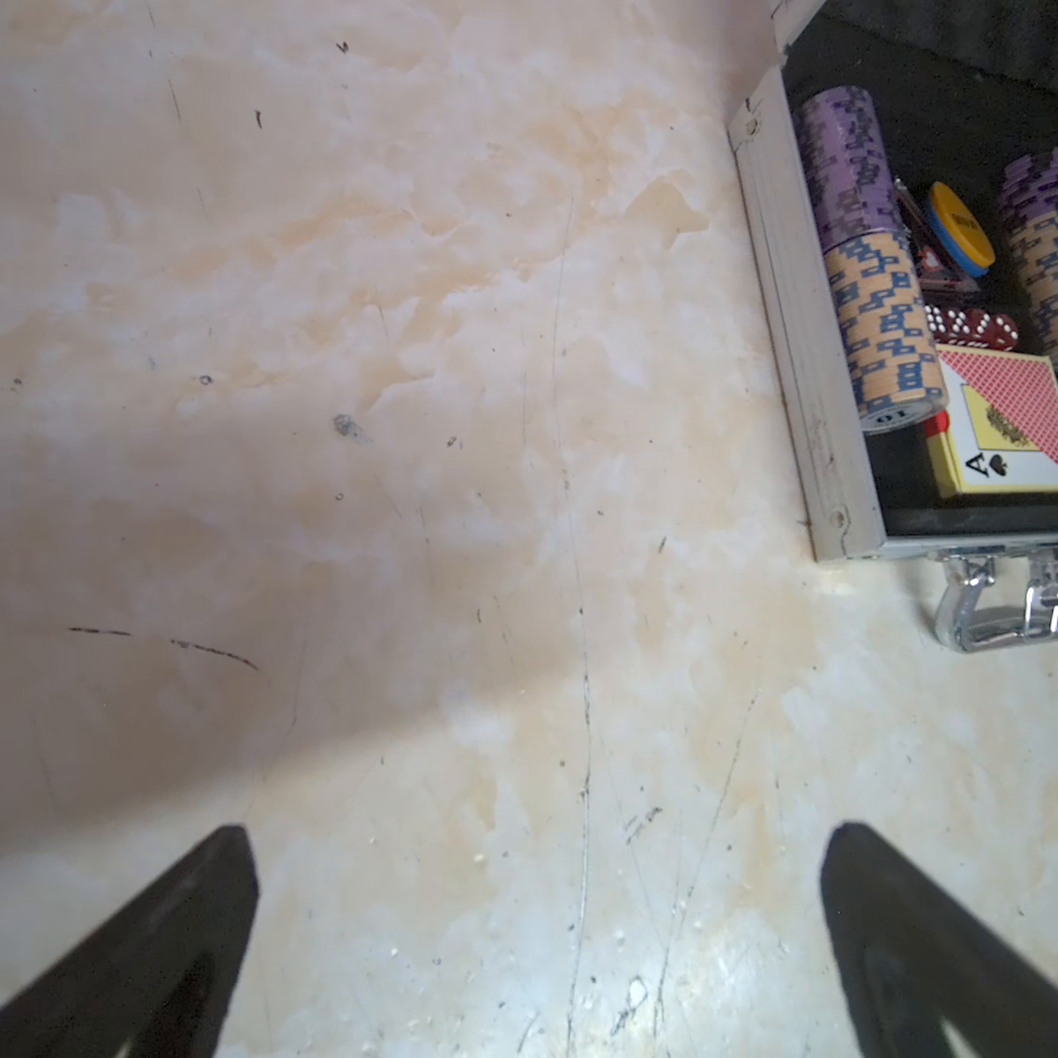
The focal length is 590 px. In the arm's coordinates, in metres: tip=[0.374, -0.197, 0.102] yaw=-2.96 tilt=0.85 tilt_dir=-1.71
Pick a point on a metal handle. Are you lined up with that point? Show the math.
Metal handle: at (1027, 611)
Where the gripper would land if lowered straight down: (430, 803)
Error right in the picture ≈ 0.261 m
Error up in the picture ≈ 0.065 m
Picture right, in the arm's axes = (cos(yaw), sin(yaw)) = (cos(-2.96), sin(-2.96)) = (-0.984, -0.181)
Picture up, in the arm's axes = (-sin(yaw), cos(yaw)) = (0.181, -0.984)
Move = error right × picture right + error up × picture up = 0.261 × (-0.984, -0.181) + 0.065 × (0.181, -0.984) = (-0.245, -0.111) m
New position = tip + move = (0.374, -0.197) + (-0.245, -0.111) = (0.129, -0.308) m
Distance to move = √((-0.245)² + (-0.111)²) = 0.269 m
Lined up (within 0.02 m)? 0.269 ≥ 0.02, so no
